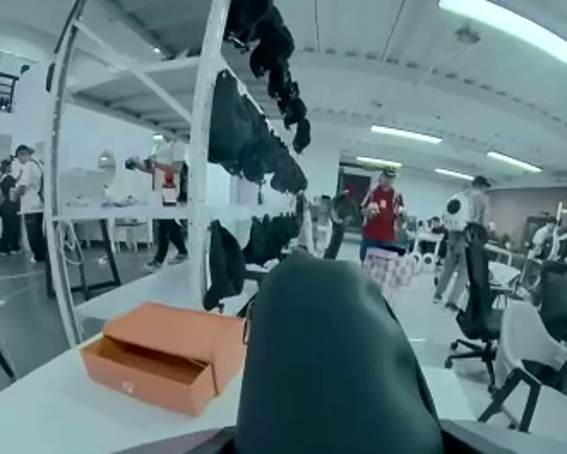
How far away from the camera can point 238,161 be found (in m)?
0.880

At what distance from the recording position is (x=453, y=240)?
2.700 m

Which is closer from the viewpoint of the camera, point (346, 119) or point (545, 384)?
point (545, 384)

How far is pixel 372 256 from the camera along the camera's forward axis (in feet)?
8.004

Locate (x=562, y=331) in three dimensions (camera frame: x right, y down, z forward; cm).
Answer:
(138.3, 42.2, 76.0)

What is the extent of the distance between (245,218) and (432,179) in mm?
5056

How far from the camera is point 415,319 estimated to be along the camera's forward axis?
2393mm

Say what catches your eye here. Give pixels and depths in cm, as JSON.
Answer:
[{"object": "case", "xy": [173, 333], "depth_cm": 42.7}]

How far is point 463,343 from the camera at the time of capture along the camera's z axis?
171.6 centimetres

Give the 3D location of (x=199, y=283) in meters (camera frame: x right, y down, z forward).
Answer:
(-0.238, 0.149, 0.715)

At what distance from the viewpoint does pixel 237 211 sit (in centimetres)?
98.1

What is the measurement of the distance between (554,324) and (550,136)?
3809 millimetres

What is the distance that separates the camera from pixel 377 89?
11.495ft

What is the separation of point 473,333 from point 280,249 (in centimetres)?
145.6

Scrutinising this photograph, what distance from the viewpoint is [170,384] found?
0.307 meters

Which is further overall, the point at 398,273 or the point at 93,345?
the point at 398,273

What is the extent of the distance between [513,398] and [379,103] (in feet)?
14.046

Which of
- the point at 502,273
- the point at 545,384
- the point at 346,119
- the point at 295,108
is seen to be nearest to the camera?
the point at 545,384
